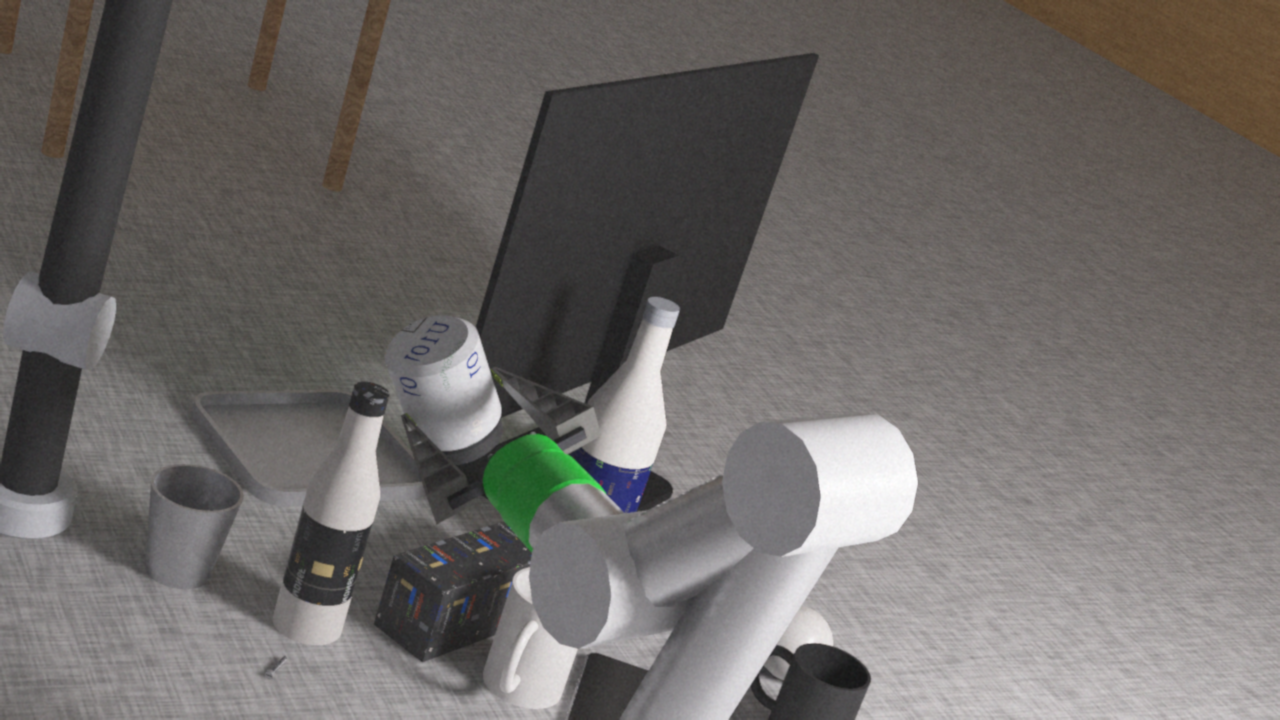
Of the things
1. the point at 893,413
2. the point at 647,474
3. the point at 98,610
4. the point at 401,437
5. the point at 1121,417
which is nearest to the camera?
the point at 98,610

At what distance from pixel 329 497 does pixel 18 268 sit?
719 millimetres

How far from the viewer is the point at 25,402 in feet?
5.20

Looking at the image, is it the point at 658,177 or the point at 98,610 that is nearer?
the point at 98,610

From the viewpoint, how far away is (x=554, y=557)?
122.7cm

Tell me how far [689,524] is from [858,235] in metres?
2.03

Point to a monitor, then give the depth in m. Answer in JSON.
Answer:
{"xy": [633, 221], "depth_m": 1.857}

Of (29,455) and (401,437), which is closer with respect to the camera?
(29,455)

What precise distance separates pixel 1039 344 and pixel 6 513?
69.42 inches

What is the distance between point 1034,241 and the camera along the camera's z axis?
3.46 m

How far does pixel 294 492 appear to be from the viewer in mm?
1797

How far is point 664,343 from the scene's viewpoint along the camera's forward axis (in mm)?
1727

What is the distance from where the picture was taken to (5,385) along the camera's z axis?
1846mm

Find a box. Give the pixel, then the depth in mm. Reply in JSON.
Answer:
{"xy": [450, 590], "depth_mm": 1610}

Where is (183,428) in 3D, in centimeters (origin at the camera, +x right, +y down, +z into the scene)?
(-45.2, 6.8, 187.6)

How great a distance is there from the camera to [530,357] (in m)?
1.80

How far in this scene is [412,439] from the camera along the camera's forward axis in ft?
4.62

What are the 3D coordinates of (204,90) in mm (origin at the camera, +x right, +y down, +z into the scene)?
(-647, -401, 2817)

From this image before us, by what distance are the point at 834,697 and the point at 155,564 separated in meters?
0.59
